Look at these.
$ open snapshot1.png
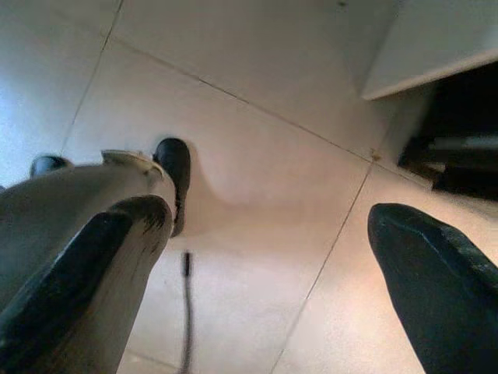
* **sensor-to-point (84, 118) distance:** 0.58 meters.
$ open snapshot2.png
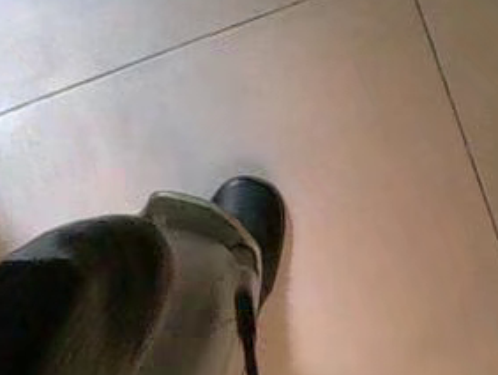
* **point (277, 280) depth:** 0.62 meters.
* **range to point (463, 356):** 0.61 meters.
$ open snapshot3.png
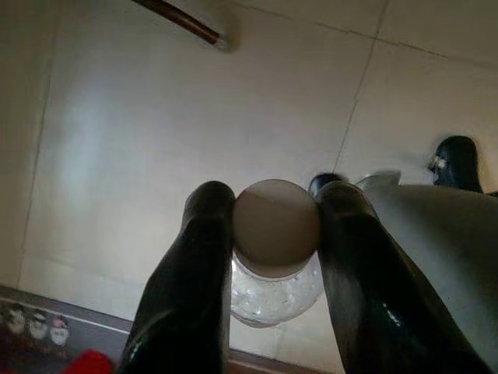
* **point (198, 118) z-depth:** 0.60 meters.
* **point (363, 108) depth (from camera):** 0.57 meters.
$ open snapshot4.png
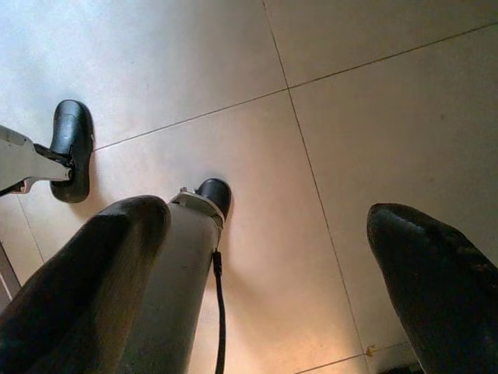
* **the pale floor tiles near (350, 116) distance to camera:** 0.58 meters.
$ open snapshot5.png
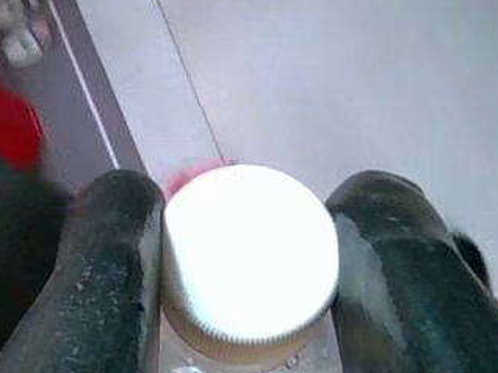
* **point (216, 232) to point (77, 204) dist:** 0.02 meters.
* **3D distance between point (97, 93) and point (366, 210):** 0.66 meters.
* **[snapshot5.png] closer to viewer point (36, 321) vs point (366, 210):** Point (36, 321).
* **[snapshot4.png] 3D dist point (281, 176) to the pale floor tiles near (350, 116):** 0.17 meters.
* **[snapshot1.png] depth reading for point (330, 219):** 0.62 meters.
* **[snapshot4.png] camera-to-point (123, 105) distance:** 0.59 meters.
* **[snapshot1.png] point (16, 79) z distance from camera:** 0.57 meters.
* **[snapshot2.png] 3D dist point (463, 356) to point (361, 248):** 0.13 meters.
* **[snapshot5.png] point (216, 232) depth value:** 0.09 meters.
